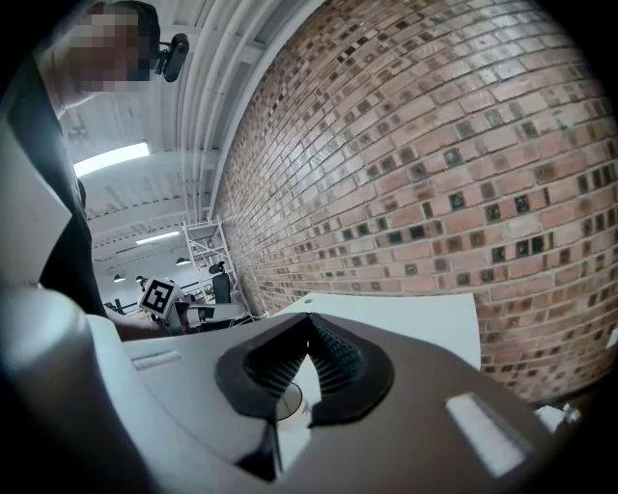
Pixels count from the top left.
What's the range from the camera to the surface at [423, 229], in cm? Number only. 39.3
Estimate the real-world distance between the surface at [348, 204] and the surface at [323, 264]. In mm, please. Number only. 343
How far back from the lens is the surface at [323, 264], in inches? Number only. 29.9
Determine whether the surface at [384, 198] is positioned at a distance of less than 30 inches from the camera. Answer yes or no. Yes.
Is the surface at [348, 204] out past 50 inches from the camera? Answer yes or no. No.
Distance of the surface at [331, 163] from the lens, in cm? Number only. 56.9
